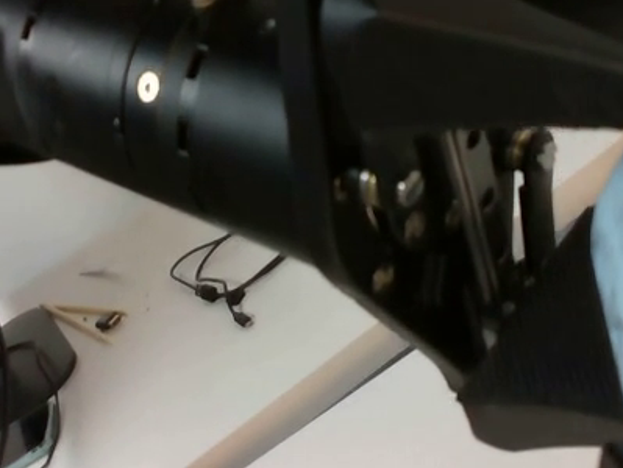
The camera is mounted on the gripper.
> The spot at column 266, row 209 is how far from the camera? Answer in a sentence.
The distance from the camera to the spot at column 266, row 209 is 0.188 m.
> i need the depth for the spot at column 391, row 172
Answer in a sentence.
Seen from the camera, the spot at column 391, row 172 lies at a depth of 0.173 m.
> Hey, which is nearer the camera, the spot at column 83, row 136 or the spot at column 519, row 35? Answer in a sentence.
The nearer to the camera, of the spot at column 83, row 136 and the spot at column 519, row 35, is the spot at column 519, row 35.
